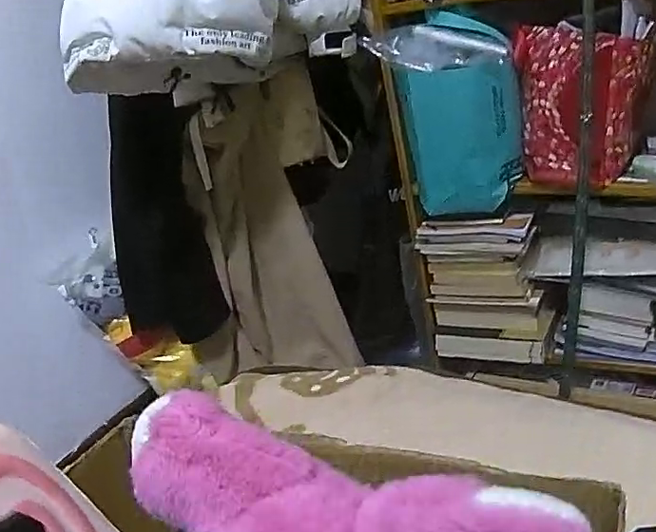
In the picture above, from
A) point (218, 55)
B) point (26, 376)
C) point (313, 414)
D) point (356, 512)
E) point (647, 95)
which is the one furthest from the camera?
point (26, 376)

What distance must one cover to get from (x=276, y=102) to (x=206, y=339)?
449 millimetres

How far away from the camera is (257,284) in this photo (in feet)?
3.618

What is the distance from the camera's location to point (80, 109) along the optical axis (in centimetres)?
111.5

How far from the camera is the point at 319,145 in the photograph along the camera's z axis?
3.479 ft

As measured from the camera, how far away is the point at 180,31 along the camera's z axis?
68.0 centimetres

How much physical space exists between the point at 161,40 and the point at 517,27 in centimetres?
52.2

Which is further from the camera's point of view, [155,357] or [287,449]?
[155,357]

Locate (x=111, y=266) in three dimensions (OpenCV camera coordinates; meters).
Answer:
(-0.417, -0.012, 1.082)

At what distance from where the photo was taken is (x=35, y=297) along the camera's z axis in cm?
107.4

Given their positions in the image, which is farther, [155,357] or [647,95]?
[155,357]

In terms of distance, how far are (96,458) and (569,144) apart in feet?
2.598

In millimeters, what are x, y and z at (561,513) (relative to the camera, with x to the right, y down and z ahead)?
(34, 36, 76)

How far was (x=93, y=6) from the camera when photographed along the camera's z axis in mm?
655

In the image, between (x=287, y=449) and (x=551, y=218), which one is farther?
(x=551, y=218)

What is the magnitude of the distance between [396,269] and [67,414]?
754 mm

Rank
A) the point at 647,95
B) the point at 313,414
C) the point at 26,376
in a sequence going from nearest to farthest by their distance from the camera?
the point at 313,414 → the point at 647,95 → the point at 26,376

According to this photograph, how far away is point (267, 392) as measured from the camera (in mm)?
529

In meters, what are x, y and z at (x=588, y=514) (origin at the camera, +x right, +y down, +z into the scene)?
(0.092, 0.087, 0.181)

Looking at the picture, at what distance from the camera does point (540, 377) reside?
39.75 inches

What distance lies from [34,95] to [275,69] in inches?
19.34

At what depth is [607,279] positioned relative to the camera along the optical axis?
90.4 centimetres

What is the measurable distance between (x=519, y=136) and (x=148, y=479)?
88.1cm
